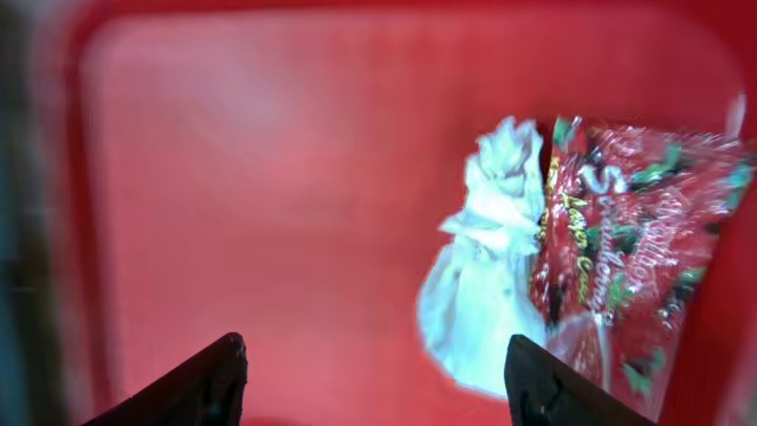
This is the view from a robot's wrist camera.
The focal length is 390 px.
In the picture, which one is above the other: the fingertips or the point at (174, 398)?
the fingertips
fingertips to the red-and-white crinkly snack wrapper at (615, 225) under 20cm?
yes
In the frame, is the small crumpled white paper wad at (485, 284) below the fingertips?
no
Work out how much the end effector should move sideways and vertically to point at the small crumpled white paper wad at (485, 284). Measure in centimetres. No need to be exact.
right: 3cm and up: 0cm
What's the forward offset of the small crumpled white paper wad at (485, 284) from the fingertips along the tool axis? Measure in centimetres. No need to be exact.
2cm
